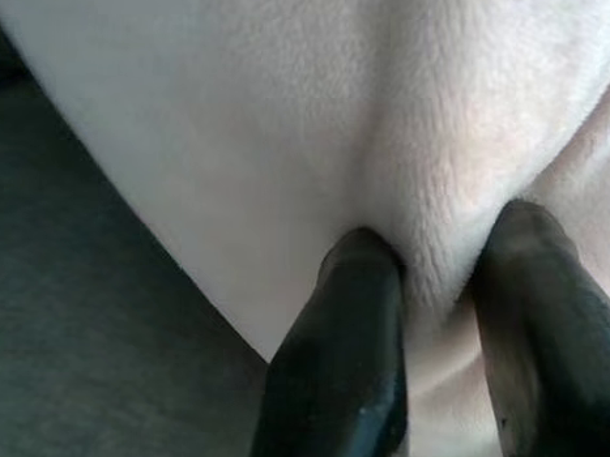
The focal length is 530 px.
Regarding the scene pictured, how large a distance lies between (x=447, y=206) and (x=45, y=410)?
0.952 ft

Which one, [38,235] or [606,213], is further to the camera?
[38,235]

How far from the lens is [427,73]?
0.064 metres

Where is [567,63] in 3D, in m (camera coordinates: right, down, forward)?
(0.034, -0.021, 0.066)

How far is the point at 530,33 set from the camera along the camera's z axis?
6.2cm

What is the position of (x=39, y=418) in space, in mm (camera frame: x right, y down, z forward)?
(-140, 101, 290)

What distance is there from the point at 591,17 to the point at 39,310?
0.309m

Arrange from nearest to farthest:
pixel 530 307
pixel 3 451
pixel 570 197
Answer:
1. pixel 530 307
2. pixel 570 197
3. pixel 3 451

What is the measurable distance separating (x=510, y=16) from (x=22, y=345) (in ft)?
1.005

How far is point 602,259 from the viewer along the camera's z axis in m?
0.094

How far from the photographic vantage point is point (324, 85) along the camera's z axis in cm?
7.5

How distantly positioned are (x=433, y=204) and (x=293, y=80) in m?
0.027

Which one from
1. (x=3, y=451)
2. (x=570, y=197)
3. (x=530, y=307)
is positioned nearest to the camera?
(x=530, y=307)

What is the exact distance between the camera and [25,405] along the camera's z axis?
0.290 m

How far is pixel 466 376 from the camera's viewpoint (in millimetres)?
92

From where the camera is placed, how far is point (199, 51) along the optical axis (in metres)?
0.083

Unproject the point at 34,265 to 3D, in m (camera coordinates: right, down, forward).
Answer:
(-0.151, 0.021, 0.309)

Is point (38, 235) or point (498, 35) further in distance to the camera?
point (38, 235)

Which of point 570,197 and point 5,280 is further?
point 5,280

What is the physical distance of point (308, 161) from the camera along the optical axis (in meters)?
0.085

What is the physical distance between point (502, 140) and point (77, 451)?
29.8cm

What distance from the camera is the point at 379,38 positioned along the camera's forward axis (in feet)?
0.222
